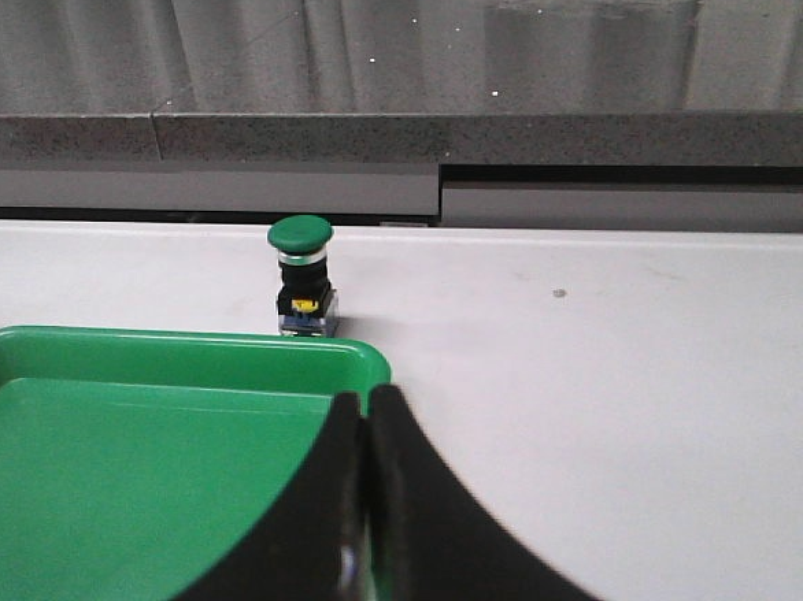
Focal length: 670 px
How far is the green button located at (299,234) beyond where the jaws currently end, along the gripper axis, in inches? Leave out the unit.
11
How far is the green tray located at (104,460) beyond where the jaws currently end, along the gripper axis, in inches? Leave out the unit.
7
For alignment with the green tray located at (104,460), is a left correction of the hand required?
Yes.
Where does the green button located at (299,234) sit, left or right, with respect to the gripper?
left
